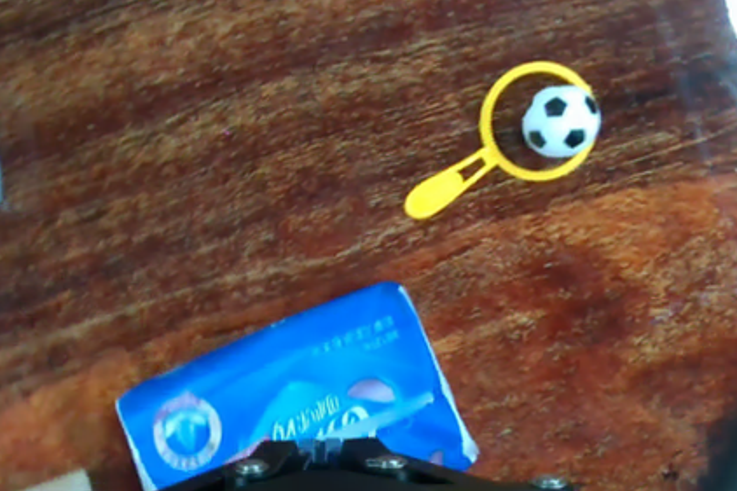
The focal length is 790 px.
Query: The ball is fixed in place; which horizontal direction should the pack be shifted to reach it?
1. right
2. left
Result: 1
Query: To reach the ball in this image, which way should the pack go vertically?
1. up
2. down
Result: 1
Query: Is the measured width of the ball above 0.6 inches?
1. Yes
2. No
Result: 1
